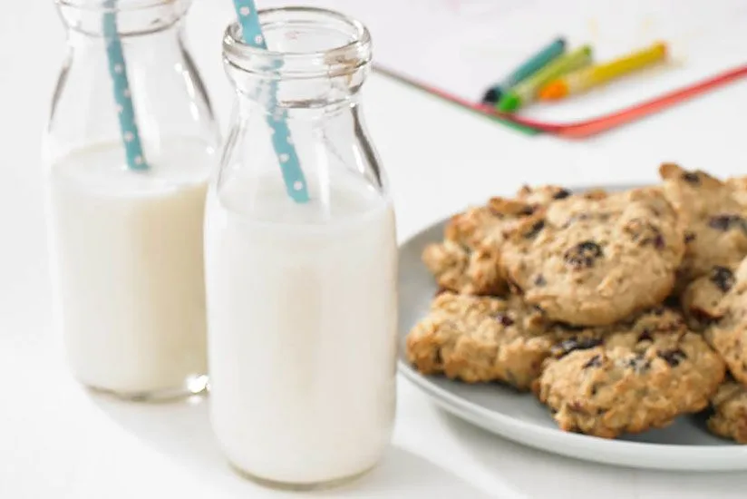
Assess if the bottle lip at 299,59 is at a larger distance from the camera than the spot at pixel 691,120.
no
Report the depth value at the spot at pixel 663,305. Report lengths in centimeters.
71.3
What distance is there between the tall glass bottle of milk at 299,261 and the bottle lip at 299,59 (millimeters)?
60
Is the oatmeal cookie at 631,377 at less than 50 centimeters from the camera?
no
